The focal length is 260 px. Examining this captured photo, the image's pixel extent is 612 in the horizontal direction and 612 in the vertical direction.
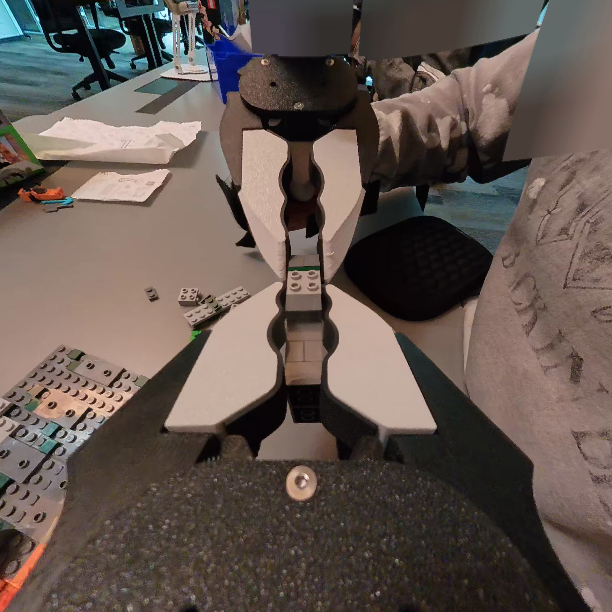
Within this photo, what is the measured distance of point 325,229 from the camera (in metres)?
0.13

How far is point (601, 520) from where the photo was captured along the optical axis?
0.431 ft

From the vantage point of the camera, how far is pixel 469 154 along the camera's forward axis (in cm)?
30.5

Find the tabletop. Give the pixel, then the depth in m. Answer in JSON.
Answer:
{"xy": [99, 258], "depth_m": 0.286}

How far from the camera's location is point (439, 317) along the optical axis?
0.27 m

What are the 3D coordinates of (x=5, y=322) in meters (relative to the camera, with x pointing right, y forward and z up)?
(-0.268, 0.229, -0.014)

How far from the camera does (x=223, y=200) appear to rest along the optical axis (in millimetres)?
378

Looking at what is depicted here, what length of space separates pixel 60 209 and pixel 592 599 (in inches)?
23.39

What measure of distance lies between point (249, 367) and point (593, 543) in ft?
0.70

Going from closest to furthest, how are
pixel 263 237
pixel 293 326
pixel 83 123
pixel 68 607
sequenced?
pixel 68 607 < pixel 293 326 < pixel 263 237 < pixel 83 123

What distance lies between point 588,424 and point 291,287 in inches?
7.20

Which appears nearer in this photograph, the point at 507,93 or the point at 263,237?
the point at 263,237

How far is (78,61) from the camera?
3.46m

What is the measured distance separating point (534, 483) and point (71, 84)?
15.325 ft

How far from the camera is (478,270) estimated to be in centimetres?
29.1

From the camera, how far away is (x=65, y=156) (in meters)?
0.39

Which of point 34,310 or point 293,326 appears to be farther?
point 34,310

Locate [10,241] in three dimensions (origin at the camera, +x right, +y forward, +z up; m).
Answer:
(-0.336, 0.293, 0.074)
